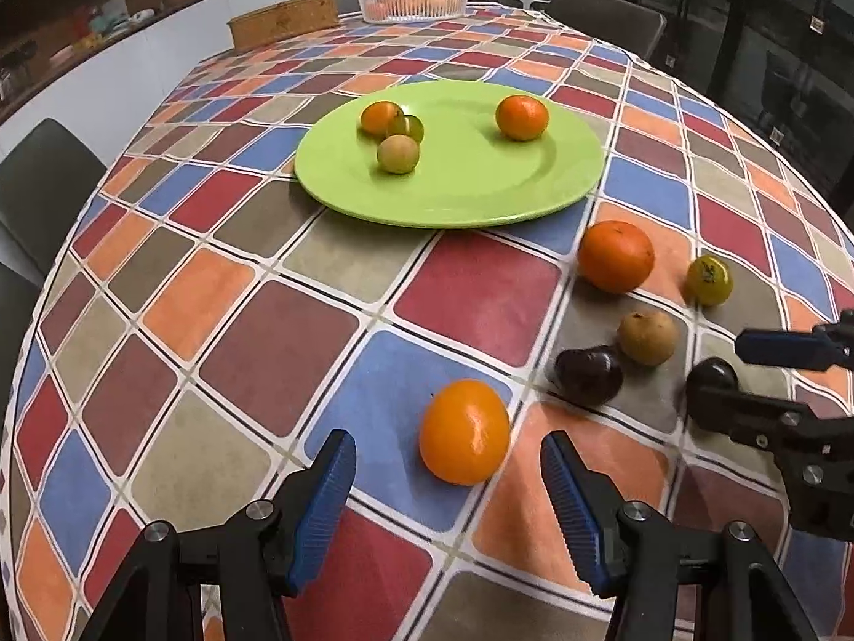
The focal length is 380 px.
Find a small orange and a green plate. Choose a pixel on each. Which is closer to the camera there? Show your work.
Small orange: at (464, 435), depth ≈ 12.2 cm
Green plate: at (470, 179), depth ≈ 22.9 cm
Depths: 12.2 < 22.9
Closer: small orange
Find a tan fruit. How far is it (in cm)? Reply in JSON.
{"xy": [648, 335], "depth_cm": 14.6}
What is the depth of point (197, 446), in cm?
14.2
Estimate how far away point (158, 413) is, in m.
0.150
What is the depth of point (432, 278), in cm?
18.9
